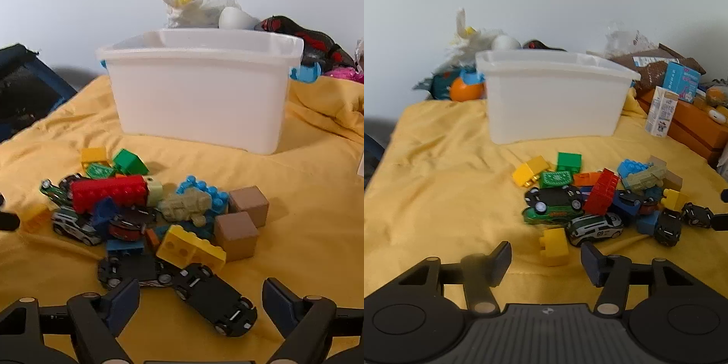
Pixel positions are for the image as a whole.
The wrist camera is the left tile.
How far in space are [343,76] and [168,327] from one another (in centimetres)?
53.9

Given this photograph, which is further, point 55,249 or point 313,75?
point 313,75

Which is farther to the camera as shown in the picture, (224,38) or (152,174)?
(224,38)

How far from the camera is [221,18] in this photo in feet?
2.09

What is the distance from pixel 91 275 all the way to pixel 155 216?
80mm

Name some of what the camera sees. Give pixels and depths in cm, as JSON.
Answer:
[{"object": "yellow cloth", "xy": [320, 234], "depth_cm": 24.1}, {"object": "black car", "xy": [216, 301], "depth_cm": 18.2}, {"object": "white bin", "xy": [200, 87], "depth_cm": 34.0}]

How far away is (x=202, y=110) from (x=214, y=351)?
0.28m

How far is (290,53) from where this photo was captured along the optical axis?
39.4cm

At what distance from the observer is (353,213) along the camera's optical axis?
0.860ft

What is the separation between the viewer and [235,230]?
22.5cm

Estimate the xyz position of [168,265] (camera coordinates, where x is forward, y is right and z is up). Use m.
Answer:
(0.214, -0.011, -0.064)

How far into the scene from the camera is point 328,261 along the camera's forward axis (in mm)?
215

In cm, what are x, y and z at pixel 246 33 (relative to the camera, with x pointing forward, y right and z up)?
(41.8, 9.9, 24.8)

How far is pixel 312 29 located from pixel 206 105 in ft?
1.69

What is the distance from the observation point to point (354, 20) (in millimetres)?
552

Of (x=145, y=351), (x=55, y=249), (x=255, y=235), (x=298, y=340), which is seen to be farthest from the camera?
(x=55, y=249)

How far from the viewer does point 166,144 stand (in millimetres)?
395

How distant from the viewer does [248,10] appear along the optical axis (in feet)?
2.21
